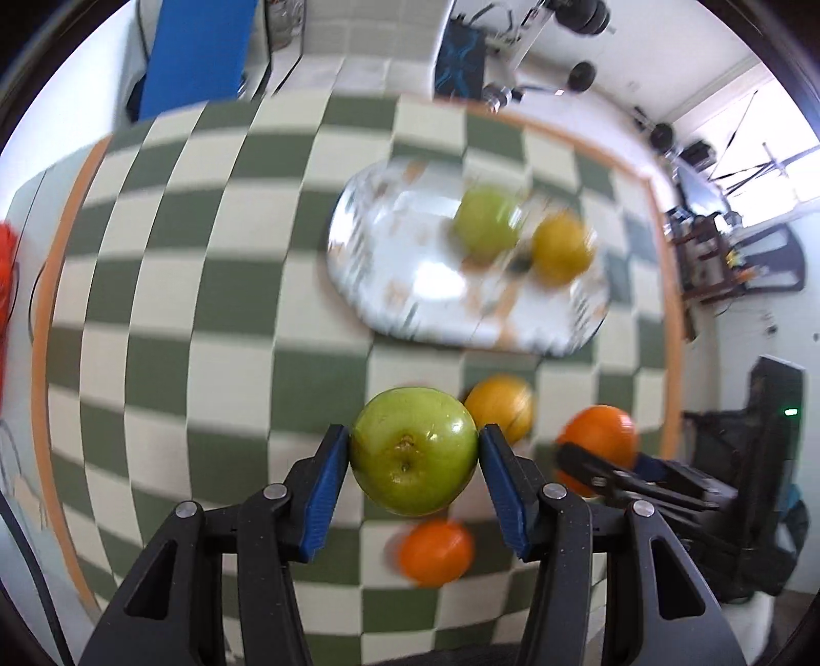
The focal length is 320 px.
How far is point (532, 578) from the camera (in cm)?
27.3
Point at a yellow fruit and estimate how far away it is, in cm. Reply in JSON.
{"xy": [502, 398], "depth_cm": 22.9}
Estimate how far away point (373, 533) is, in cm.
24.6
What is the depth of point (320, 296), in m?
0.254
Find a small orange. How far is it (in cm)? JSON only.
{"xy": [436, 554], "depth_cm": 21.0}
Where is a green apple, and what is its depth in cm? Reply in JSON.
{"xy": [414, 440], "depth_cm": 10.2}
